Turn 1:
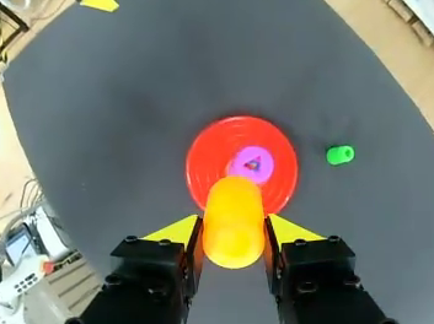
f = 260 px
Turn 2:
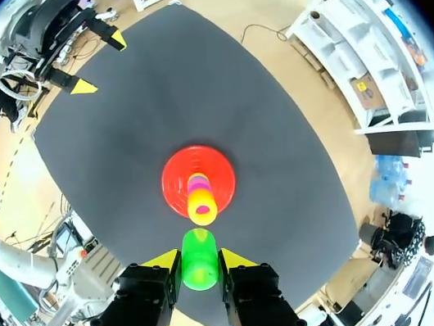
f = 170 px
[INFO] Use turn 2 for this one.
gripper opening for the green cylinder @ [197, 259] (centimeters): 2.4
